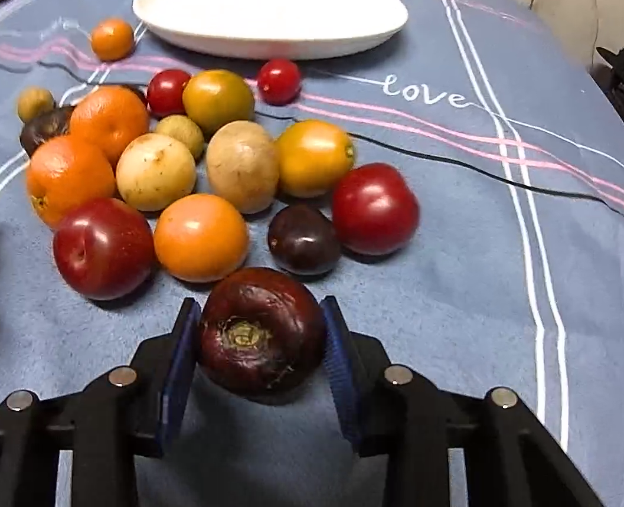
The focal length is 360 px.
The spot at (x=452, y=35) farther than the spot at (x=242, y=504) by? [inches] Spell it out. Eight inches
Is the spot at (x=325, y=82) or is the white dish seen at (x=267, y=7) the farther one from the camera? The white dish seen at (x=267, y=7)
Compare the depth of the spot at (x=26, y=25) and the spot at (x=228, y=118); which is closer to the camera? The spot at (x=228, y=118)
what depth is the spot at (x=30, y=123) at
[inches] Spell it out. Six inches
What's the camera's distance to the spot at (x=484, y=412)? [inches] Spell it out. Three inches
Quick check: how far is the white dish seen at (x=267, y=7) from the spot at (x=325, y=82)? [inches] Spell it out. Six inches
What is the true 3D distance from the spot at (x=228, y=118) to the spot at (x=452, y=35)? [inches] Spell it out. Eleven inches
